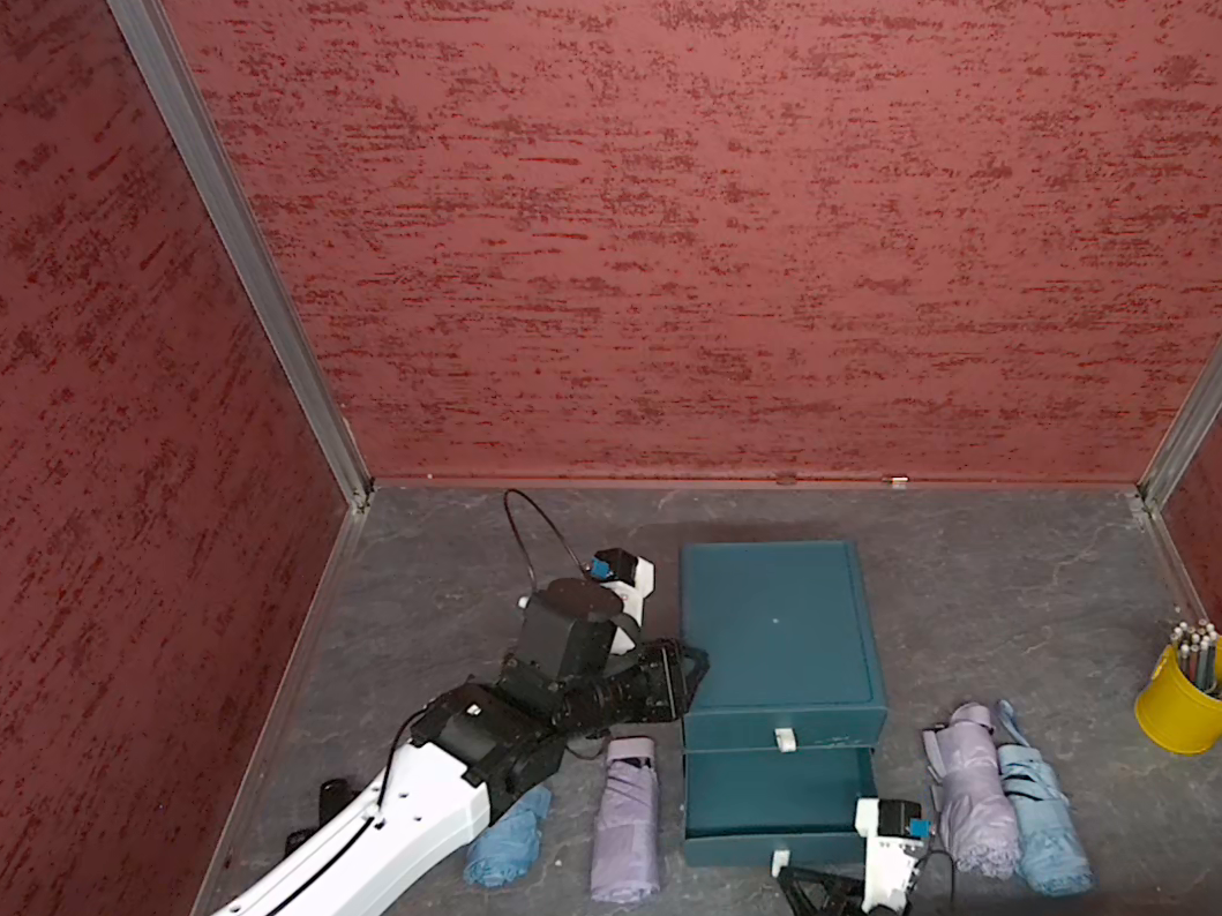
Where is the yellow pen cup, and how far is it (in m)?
(1182, 715), 0.921 m
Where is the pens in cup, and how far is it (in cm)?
(1198, 643), 85.5 cm
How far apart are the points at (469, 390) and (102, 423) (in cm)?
45.2
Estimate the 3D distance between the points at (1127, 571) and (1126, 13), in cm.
66.6
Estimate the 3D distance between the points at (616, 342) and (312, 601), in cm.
55.4
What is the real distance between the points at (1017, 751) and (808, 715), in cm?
31.2
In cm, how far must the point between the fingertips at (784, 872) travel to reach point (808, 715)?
14.3
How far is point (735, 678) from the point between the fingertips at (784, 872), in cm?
18.1
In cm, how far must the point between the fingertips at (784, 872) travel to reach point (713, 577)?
28.7
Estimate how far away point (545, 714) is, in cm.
58.5
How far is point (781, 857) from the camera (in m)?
0.772
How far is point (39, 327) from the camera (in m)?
0.687
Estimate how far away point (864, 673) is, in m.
0.772
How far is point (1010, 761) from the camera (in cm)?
92.1
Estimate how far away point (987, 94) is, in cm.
84.6
